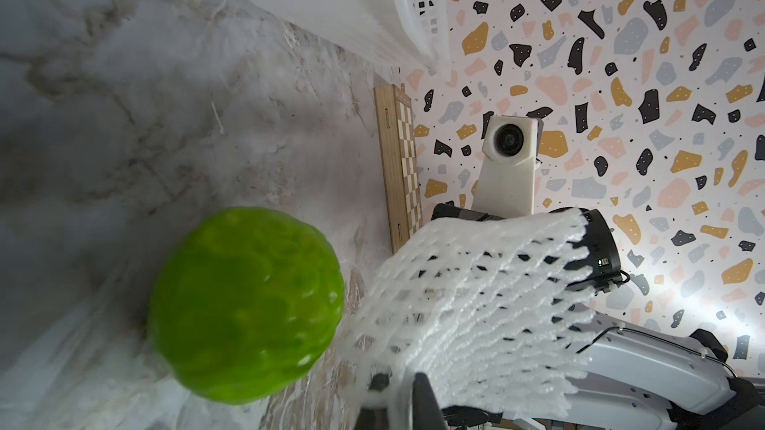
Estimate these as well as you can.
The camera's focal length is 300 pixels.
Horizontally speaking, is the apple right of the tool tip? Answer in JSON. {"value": false}
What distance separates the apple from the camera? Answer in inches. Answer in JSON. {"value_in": 4.0}
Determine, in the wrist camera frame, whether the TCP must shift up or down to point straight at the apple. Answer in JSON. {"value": "up"}
